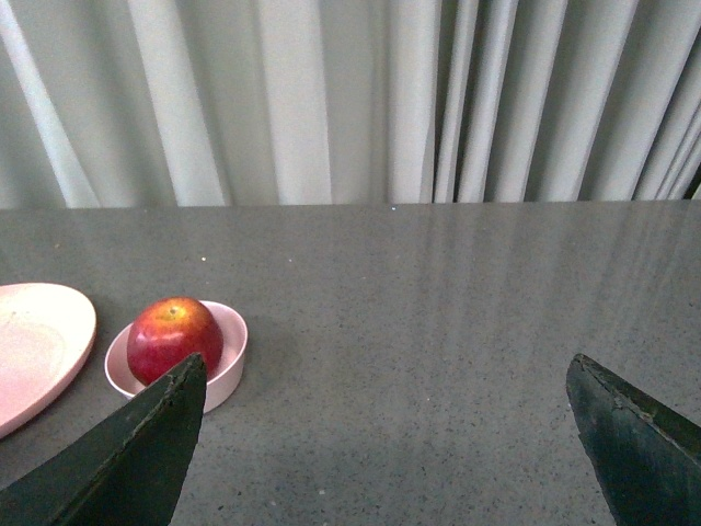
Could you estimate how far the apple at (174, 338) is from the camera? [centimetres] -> 35.4 cm or so.
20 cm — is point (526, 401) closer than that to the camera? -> no
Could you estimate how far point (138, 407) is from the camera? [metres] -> It's about 0.079 m away.
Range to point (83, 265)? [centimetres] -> I'd say 58.5 cm.
